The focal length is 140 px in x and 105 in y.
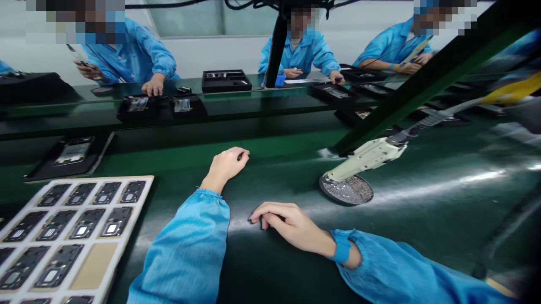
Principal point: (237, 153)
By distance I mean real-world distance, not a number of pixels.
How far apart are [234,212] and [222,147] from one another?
0.855ft

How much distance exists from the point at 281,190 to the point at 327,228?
130mm

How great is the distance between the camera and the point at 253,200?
1.093ft

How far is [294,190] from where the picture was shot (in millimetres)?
353

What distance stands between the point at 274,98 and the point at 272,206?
0.83m

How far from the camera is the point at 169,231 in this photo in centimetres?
23.3

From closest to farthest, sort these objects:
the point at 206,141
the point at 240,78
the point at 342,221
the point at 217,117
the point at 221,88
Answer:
the point at 342,221 → the point at 206,141 → the point at 217,117 → the point at 221,88 → the point at 240,78

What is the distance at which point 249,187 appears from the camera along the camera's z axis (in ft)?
1.16

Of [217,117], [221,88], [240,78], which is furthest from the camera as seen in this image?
[240,78]

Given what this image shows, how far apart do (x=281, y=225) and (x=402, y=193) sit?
1.204 ft

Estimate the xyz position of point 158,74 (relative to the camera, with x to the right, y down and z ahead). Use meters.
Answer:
(-0.431, -0.572, 0.741)

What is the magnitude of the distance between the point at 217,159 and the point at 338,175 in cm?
27.8

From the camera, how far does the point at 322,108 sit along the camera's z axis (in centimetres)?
66.4

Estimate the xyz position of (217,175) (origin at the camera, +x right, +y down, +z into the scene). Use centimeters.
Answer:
(-4.7, 6.8, 32.8)

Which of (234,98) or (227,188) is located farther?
(234,98)

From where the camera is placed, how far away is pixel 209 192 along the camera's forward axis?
0.29m

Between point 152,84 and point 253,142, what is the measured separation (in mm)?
669

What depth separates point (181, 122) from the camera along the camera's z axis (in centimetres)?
59.2

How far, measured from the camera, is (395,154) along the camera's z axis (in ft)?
0.61

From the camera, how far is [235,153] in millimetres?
355

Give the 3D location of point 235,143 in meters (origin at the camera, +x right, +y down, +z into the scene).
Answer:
(-0.007, -0.051, 0.491)

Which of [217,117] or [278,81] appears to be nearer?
[217,117]

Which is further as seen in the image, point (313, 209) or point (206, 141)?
point (206, 141)
